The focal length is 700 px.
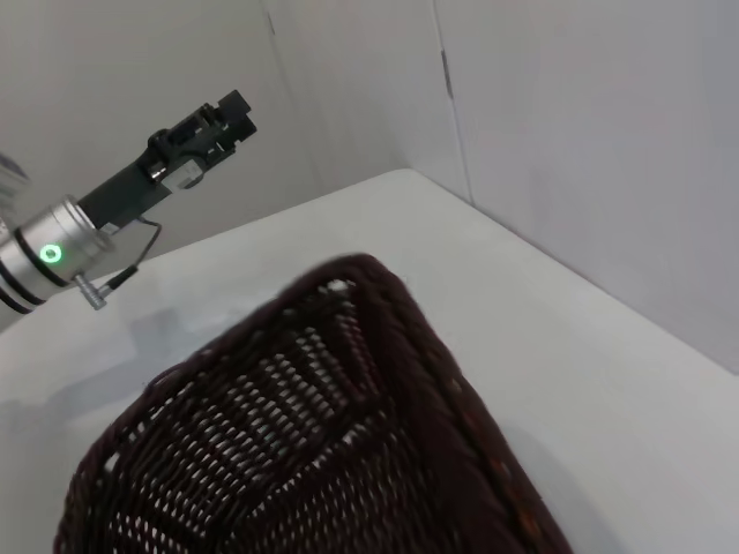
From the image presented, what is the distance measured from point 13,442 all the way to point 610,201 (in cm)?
54.3

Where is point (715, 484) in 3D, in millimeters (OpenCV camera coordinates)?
(193, 117, 403)

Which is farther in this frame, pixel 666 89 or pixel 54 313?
pixel 54 313

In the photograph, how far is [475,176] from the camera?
2.448 feet

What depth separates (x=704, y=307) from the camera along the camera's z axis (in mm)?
467

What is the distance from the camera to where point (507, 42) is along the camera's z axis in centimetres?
56.8

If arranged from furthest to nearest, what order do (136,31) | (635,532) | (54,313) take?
(136,31) → (54,313) → (635,532)

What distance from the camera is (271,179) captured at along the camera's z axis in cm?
156.6

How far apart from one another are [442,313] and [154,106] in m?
0.999

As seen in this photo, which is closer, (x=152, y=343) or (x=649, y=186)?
(x=649, y=186)

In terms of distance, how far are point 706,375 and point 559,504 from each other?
0.145 m

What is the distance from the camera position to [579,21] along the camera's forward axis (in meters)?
0.467

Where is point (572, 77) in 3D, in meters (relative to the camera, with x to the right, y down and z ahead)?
(0.139, -0.143, 0.502)

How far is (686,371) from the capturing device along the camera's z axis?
19.16 inches

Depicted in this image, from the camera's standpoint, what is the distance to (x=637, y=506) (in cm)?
40.4

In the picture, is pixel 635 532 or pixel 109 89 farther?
pixel 109 89

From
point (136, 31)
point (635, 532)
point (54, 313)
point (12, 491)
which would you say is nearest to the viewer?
point (635, 532)

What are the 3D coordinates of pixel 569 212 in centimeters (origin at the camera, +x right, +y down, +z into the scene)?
(16.1, -5.5, 58.6)

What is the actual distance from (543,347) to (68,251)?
366 mm

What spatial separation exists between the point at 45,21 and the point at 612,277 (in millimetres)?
1156

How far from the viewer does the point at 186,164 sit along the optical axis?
0.512 meters

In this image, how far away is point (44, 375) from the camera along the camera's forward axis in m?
0.710

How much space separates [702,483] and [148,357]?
0.503 meters
